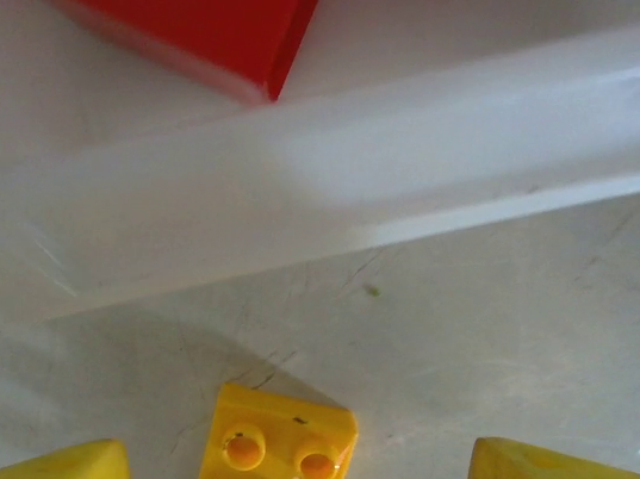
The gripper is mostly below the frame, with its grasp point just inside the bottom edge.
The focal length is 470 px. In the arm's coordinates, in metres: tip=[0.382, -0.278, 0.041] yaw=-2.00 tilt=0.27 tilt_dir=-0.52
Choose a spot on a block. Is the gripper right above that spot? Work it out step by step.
Block: pixel (279, 452)
Going straight down, the gripper lands at: (297, 446)
Offset right in the picture ≈ -0.004 m
Offset up in the picture ≈ -0.001 m
Picture right, in the arm's axes = (cos(yaw), sin(yaw)) = (cos(-2.00), sin(-2.00)) = (-0.416, -0.909)
Picture up, in the arm's axes = (-sin(yaw), cos(yaw)) = (0.909, -0.416)
Move = offset right · picture right + offset up · picture up = -0.004 · (-0.416, -0.909) + (-0.001) · (0.909, -0.416) = (0.001, 0.004) m
Target = tip + move = (0.382, -0.278) + (0.001, 0.004) = (0.383, -0.274) m
Distance to move = √(0.001² + 0.004²) = 0.004 m
Lined up (within 0.02 m)? 0.004 < 0.02, so yes
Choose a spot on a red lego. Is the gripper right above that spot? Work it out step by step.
Red lego: pixel (236, 44)
Going straight down, the gripper lands at: (297, 446)
Offset right in the picture ≈ -0.009 m
Offset up in the picture ≈ 0.072 m
Picture right, in the arm's axes = (cos(yaw), sin(yaw)) = (cos(-2.00), sin(-2.00)) = (-0.416, -0.909)
Picture up, in the arm's axes = (-sin(yaw), cos(yaw)) = (0.909, -0.416)
Move = offset right · picture right + offset up · picture up = -0.009 · (-0.416, -0.909) + 0.072 · (0.909, -0.416) = (0.069, -0.022) m
Target = tip + move = (0.382, -0.278) + (0.069, -0.022) = (0.451, -0.300) m
Distance to move = √(0.069² + (-0.022)²) = 0.072 m
Lined up (within 0.02 m)? 0.072 ≥ 0.02, so no
